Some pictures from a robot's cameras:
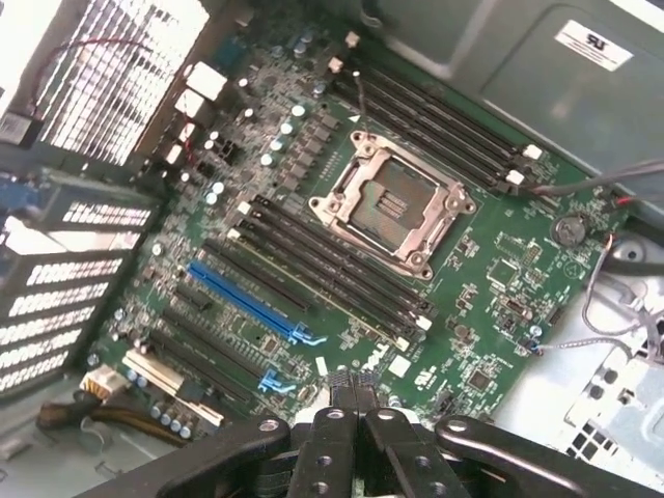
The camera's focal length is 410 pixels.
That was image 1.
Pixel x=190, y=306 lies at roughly 30.2 centimeters from the camera.
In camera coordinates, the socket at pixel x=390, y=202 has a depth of 29.0 centimeters.
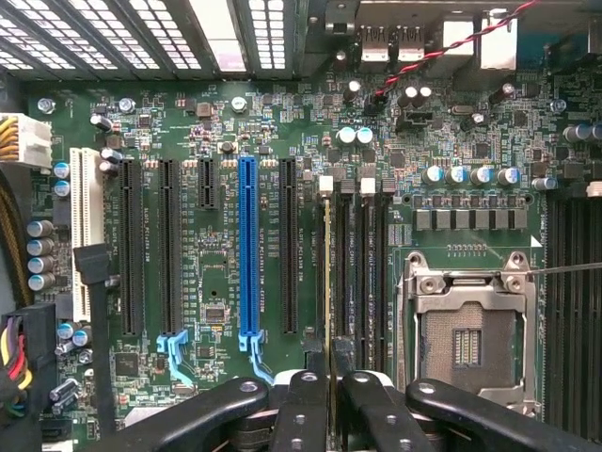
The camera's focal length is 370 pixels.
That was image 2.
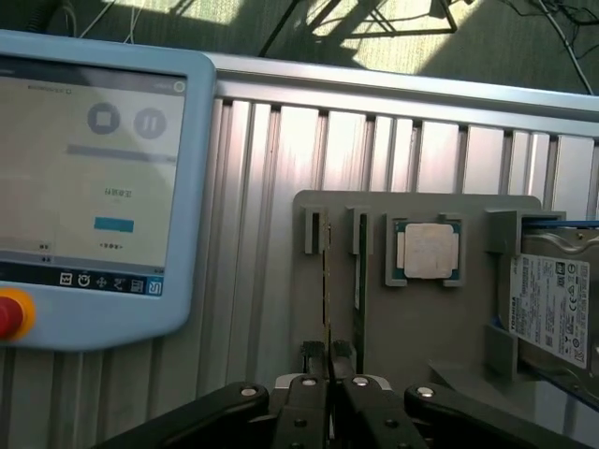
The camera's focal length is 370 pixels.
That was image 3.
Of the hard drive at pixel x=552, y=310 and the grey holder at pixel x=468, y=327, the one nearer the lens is the hard drive.
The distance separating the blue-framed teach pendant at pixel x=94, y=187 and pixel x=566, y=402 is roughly 42.3 centimeters.
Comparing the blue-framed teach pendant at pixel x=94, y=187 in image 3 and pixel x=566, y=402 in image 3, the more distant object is pixel x=566, y=402 in image 3.
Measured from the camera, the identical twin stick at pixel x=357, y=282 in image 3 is 29.4 centimeters away.
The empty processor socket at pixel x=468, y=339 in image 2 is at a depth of 19.7 centimeters.
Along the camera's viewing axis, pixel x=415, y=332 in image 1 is 27.5 centimeters out.
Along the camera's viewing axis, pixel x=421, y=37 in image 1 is 26.0 centimeters out.
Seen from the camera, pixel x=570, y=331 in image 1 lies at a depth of 29.2 centimeters.
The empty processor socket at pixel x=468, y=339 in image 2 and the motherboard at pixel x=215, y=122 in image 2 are 17.6 centimeters apart.
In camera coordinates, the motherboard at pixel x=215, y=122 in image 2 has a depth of 19.3 centimeters.
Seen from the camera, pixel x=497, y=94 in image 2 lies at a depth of 19.0 centimeters.
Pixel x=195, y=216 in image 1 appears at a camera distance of 30.2 centimeters.
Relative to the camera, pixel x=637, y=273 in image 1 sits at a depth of 29.5 centimeters.
